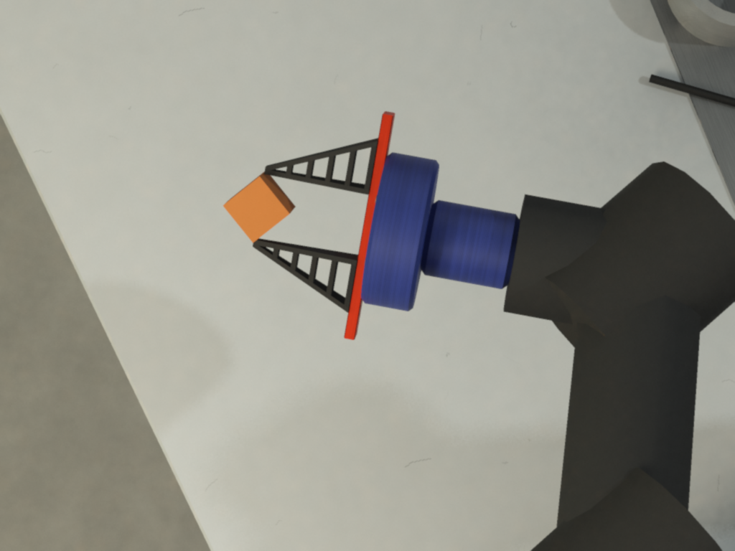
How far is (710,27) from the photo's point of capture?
1333 millimetres

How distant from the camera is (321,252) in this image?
40.08 inches

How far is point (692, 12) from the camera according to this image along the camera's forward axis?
52.43 inches

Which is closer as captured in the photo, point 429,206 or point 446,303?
point 429,206

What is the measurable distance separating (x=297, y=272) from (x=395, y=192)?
78 mm

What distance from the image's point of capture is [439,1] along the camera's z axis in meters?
1.365

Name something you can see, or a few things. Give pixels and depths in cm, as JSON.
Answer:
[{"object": "block", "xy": [259, 206], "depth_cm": 100.7}]

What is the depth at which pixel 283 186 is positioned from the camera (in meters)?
1.338

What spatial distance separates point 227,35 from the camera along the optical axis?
1.356 meters

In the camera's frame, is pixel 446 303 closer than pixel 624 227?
No

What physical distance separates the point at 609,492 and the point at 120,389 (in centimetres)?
115.2

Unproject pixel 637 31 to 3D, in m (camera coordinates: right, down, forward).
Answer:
(0.196, -0.177, 1.365)

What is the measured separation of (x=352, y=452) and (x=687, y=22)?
0.391m

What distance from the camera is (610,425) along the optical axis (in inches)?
36.85

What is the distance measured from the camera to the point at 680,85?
1350 millimetres

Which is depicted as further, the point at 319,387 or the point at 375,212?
the point at 319,387

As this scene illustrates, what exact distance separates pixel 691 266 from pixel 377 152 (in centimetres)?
17.6

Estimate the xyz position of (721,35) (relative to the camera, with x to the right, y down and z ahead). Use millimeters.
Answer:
(252, -171, 1340)
